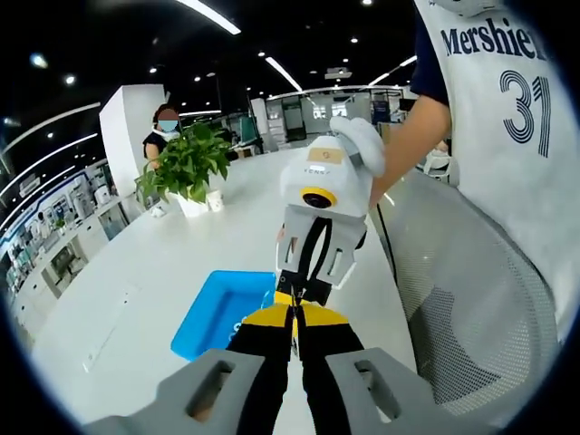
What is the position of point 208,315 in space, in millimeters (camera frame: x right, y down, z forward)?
(-140, 160, 265)

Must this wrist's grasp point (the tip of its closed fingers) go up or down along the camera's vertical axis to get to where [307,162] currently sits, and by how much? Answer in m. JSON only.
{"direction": "up", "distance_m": 0.098}

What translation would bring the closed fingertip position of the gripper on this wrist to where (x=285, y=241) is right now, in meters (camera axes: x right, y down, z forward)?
(-0.012, -0.036, 0.072)

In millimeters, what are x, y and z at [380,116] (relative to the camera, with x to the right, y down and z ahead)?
(2564, -3047, 4685)

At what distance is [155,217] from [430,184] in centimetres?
108.5

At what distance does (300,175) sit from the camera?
132 millimetres

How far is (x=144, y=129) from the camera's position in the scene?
2.156 m

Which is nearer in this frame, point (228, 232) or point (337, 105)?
point (228, 232)

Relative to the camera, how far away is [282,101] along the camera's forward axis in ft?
15.354

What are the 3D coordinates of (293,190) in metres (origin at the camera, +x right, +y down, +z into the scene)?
(0.000, -0.022, 0.146)

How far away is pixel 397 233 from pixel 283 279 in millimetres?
285

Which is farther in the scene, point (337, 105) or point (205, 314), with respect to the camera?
point (337, 105)

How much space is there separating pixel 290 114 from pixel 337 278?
5603 millimetres

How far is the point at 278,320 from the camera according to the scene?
3.55 inches

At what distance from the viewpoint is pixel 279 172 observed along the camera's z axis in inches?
40.39

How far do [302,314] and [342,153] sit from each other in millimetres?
110

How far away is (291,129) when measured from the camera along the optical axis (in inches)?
199.44

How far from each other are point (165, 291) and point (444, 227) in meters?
0.565

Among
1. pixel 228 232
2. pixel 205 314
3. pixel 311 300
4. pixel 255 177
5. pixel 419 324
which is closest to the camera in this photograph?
pixel 311 300

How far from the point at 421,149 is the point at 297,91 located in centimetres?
555.4

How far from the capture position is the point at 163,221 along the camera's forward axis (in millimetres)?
718

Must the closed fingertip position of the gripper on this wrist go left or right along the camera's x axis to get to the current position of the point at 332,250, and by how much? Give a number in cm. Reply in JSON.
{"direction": "right", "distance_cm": 3.2}

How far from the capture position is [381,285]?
0.286 metres

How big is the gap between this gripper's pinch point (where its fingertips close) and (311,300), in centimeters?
5.1

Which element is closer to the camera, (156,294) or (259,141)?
(156,294)

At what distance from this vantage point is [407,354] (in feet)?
0.552

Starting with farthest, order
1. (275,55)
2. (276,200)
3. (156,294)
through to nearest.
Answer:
(275,55), (276,200), (156,294)
